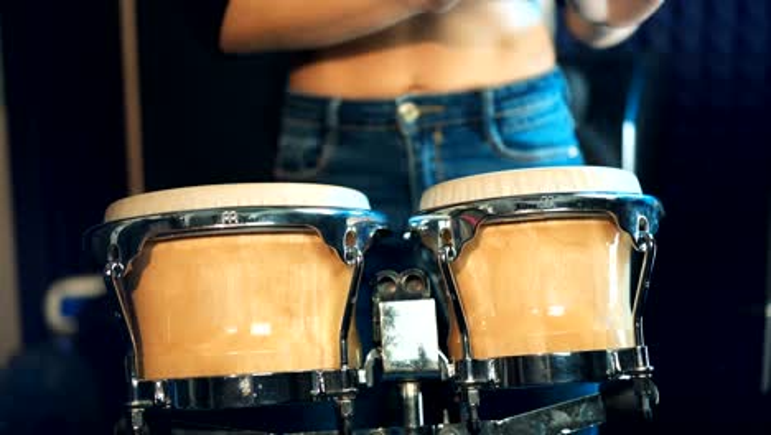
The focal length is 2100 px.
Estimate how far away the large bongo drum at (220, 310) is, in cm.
166.5
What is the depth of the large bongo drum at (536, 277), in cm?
167.8
